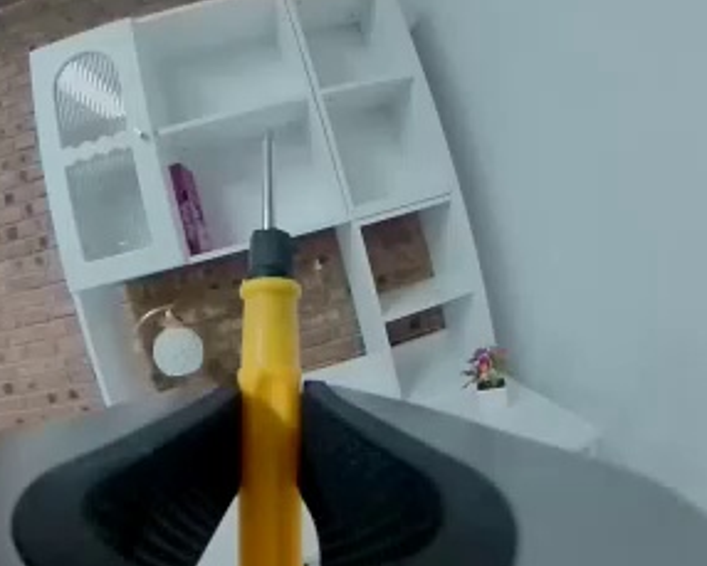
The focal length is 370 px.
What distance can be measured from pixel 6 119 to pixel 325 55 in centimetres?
159.9

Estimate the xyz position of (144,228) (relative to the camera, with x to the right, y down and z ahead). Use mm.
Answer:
(-745, -180, 1193)

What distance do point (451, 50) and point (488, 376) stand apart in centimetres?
126.8

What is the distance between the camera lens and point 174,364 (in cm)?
133.3

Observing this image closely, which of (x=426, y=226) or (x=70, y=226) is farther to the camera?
(x=426, y=226)

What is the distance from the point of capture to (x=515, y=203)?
1.350 metres

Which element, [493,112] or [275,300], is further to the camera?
[493,112]

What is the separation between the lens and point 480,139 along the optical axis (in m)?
1.399

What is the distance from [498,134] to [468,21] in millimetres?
459

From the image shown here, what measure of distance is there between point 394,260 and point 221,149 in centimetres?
86.1

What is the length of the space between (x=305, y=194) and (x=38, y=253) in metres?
1.265

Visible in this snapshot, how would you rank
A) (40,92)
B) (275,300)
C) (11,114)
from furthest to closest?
(11,114) > (40,92) > (275,300)

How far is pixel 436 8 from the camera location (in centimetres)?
133.5

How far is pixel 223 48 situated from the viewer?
126.0 cm

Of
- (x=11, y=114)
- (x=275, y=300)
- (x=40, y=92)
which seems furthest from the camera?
(x=11, y=114)

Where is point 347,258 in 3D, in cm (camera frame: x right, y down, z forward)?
(-2.3, -9.5, 146.7)

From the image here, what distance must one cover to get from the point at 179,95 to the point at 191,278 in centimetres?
77.4

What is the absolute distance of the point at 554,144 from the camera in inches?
44.32

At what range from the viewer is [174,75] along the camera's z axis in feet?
4.056

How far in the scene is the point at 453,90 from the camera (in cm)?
142.6

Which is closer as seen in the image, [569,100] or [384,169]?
[569,100]

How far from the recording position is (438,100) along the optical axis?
152.1 centimetres

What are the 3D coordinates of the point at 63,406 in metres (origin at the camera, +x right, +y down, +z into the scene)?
(-1.288, 0.627, 1.391)
